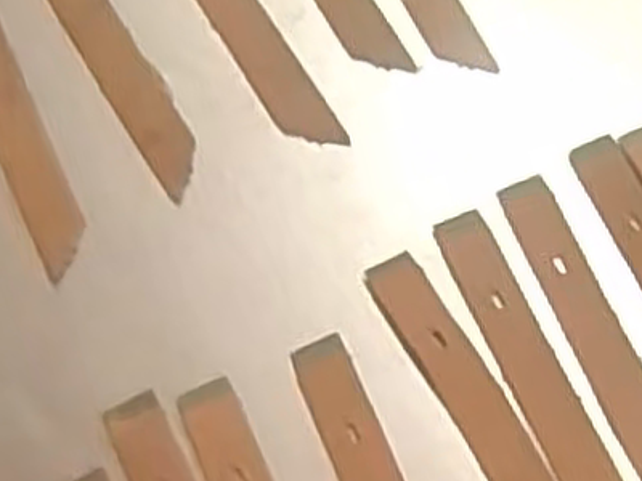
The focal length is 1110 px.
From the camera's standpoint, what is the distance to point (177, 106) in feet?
1.218

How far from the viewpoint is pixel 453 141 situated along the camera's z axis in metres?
0.355

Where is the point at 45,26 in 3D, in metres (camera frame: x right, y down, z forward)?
(-0.088, -0.070, 0.383)

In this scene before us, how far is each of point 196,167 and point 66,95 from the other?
0.163 feet

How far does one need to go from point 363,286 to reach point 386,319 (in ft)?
0.043

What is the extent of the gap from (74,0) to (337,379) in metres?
0.155

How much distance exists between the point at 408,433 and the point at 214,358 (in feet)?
0.206

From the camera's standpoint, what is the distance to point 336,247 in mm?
348

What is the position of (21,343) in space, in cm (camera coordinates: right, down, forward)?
(-8.8, 3.1, 35.1)

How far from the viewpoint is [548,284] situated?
13.25 inches

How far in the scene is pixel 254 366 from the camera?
1.112 ft

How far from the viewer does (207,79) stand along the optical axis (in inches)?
14.65

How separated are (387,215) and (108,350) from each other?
93 mm

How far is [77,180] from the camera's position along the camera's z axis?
36.5 centimetres

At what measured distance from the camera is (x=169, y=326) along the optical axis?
13.67 inches

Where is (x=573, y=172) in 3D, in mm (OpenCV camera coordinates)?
(80, -22, 346)

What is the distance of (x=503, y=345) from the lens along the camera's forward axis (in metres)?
0.331

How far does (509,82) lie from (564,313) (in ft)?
0.263
